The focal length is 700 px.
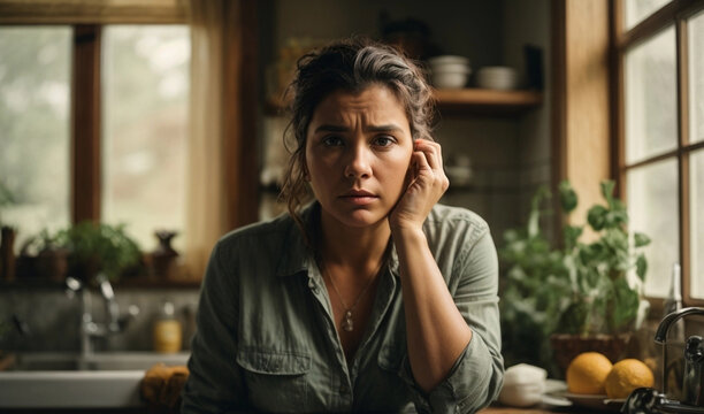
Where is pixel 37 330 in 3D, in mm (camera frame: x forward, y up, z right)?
(2822, -499, -1270)

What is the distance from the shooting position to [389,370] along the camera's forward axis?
1.37 meters

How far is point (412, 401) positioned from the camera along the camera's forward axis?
4.57ft

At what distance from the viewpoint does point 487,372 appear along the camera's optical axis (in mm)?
1282

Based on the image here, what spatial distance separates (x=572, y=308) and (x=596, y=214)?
262 mm

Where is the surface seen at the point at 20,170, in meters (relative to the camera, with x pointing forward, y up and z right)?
(2.99, 0.15, -1.42)

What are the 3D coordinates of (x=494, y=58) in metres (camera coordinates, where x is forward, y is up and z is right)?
(3.09, 0.66, 0.63)

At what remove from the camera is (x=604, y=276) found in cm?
188

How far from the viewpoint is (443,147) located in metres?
3.01

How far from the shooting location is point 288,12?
299cm

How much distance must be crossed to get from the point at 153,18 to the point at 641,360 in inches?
91.0

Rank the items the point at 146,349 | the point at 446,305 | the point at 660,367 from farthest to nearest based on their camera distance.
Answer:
the point at 146,349 > the point at 660,367 > the point at 446,305

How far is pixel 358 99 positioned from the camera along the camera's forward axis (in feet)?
4.35

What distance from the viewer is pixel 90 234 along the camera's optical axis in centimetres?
276

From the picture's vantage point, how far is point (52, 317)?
2.83 metres

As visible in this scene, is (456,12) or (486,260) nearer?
(486,260)

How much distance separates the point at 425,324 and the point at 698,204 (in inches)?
38.5

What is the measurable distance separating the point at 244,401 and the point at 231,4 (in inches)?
78.3

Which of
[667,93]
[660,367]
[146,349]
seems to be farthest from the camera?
[146,349]

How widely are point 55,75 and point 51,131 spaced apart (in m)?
0.24

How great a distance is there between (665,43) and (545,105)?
0.65 metres

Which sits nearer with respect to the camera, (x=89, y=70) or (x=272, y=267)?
(x=272, y=267)
